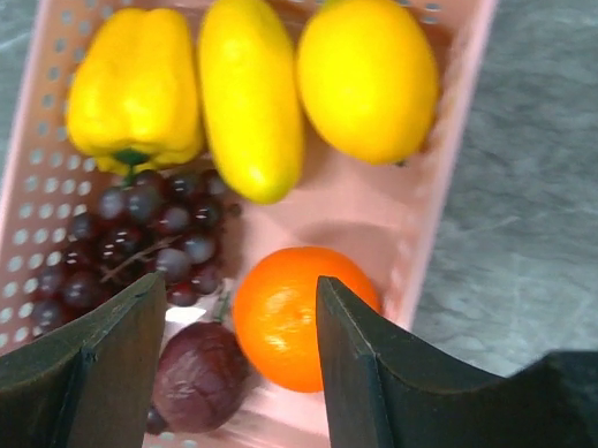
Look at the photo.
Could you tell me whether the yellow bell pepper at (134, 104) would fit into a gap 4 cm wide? Nope.
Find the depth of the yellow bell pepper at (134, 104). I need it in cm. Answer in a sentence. Along the camera's viewing axis, the yellow bell pepper at (134, 104) is 25.4 cm out.
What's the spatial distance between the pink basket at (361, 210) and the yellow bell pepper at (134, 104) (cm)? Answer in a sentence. Taking depth into account, the pink basket at (361, 210) and the yellow bell pepper at (134, 104) are 14.1 cm apart.
